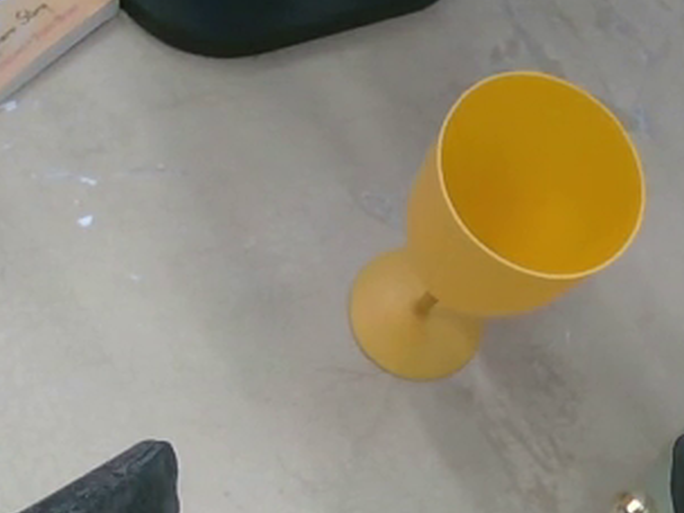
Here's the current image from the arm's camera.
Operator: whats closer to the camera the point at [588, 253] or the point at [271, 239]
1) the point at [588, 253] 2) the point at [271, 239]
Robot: 1)
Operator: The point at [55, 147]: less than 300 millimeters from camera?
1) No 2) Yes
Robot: 1)
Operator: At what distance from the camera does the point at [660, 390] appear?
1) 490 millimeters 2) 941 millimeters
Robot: 1)
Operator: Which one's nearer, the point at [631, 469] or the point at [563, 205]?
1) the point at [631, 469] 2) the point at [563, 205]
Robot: 2)
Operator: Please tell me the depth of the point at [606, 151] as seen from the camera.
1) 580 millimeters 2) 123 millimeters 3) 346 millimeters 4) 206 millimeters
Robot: 3)
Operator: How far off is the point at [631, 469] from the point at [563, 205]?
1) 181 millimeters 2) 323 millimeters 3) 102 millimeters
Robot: 1)
